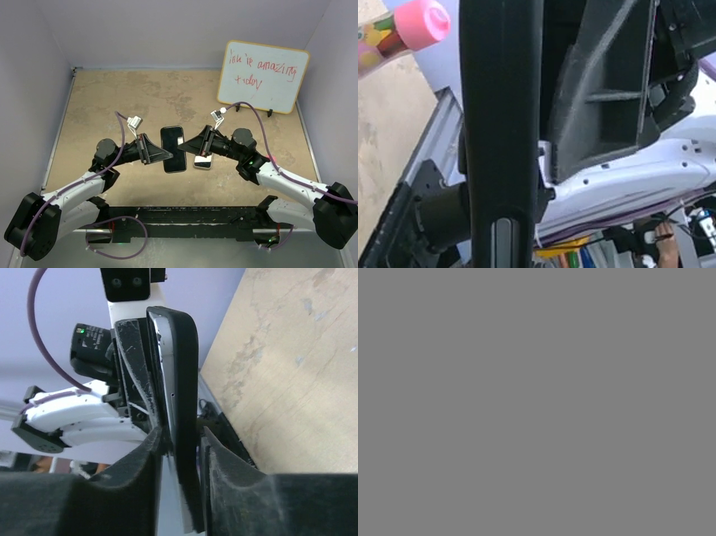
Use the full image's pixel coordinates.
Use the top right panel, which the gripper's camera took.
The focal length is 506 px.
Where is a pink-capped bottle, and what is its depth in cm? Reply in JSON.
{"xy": [381, 35], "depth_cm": 45.4}
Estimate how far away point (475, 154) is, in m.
0.093
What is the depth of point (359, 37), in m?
0.458
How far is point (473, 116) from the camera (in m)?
0.090
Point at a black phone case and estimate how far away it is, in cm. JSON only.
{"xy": [503, 77], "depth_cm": 8.8}
